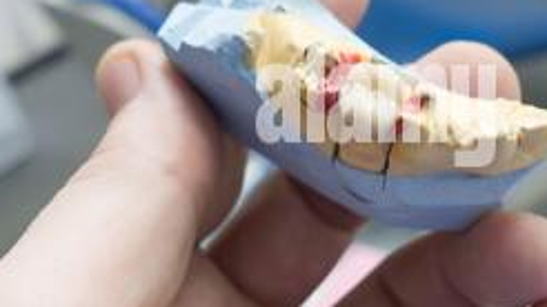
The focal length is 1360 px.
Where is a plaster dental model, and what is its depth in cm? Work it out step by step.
Location: (350, 107)
Endpoints: (167, 18), (510, 187)
Apparent span = √((510 − 167)² + (187 − 18)²) = 382 px
Actual span ≈ 6.6 cm
Depth = focal length × actual span / apparent span = 1360 × 6.6 / 382 = 23.5 cm
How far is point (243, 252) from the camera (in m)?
0.317
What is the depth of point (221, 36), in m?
0.243
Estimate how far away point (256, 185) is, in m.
0.317
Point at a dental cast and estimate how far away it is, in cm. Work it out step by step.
Location: (388, 107)
Endpoints: (250, 58), (541, 159)
Apparent span = √((541 − 250)² + (159 − 58)²) = 308 px
Actual span ≈ 5.2 cm
Depth = focal length × actual span / apparent span = 1360 × 5.2 / 308 = 23.0 cm
